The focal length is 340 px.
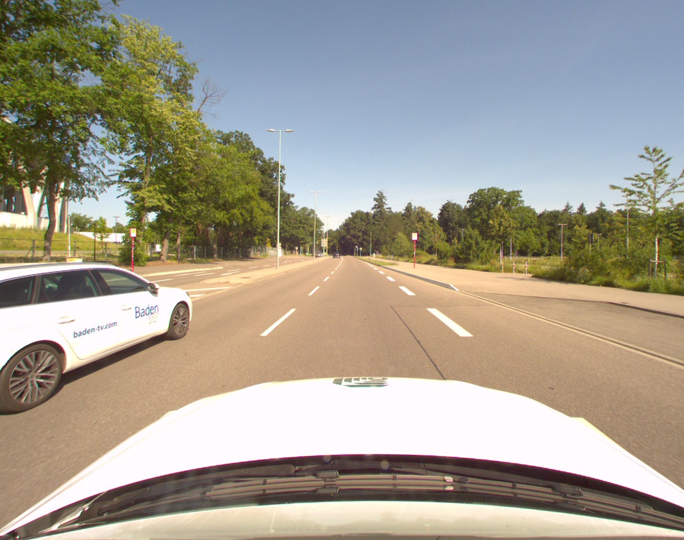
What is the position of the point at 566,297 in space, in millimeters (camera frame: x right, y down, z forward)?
(7286, 876, 10648)

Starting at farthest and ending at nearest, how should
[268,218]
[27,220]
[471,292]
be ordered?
[27,220] → [268,218] → [471,292]

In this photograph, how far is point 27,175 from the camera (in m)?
20.4

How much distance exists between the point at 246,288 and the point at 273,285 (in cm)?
160

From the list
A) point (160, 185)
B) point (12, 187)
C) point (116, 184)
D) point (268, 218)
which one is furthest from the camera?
point (268, 218)

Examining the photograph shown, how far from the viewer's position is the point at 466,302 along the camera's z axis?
33.3ft

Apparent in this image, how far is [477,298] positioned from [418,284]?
4.84 meters

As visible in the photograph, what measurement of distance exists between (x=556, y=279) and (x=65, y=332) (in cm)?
2082

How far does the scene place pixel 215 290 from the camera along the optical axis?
46.4 feet

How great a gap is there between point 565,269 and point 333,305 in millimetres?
15045

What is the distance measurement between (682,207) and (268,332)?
1756cm

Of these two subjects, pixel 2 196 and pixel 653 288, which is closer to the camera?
pixel 653 288

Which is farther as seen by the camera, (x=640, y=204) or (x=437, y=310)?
(x=640, y=204)

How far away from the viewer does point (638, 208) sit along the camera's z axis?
15.1 metres

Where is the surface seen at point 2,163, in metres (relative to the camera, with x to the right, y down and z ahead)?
(-18.14, -5.66, 18.43)

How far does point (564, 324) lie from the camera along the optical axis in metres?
7.03

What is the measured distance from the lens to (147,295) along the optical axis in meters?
5.49

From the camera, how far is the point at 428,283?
53.9ft

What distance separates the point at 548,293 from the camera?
11981 millimetres

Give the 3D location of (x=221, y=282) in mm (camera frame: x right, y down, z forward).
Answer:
(-6114, 624, 17383)

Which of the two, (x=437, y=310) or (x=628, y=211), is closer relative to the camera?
(x=437, y=310)

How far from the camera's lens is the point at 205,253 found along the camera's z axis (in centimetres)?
5935

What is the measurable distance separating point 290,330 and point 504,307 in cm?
620
